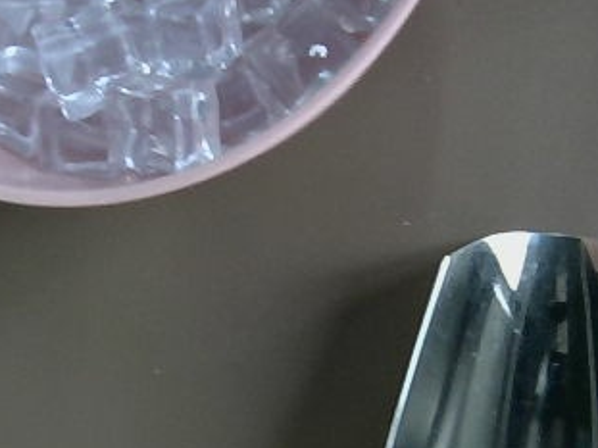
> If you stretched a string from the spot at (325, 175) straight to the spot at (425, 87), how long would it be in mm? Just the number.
43
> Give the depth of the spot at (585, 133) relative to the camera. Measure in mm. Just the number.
294
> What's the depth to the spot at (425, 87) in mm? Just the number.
302
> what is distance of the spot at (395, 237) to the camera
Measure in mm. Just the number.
298
